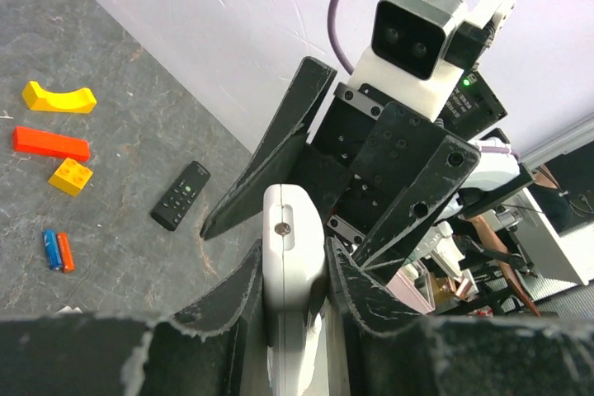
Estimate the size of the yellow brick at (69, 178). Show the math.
True span ~ 3.5 cm
Edges: (62, 189), (79, 164)
Span in pixels = sqrt((79 - 62)**2 + (189 - 164)**2) = 30 px
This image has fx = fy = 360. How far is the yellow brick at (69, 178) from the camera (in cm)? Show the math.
Distance from the camera = focal length * true span / span in pixels = 360 * 3.5 / 30 = 42.0 cm
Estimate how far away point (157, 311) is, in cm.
42.0
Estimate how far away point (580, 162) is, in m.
0.80
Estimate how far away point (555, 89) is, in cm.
68.0
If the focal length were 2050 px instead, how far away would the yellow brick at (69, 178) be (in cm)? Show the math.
Distance from the camera = focal length * true span / span in pixels = 2050 * 3.5 / 30 = 239.2 cm
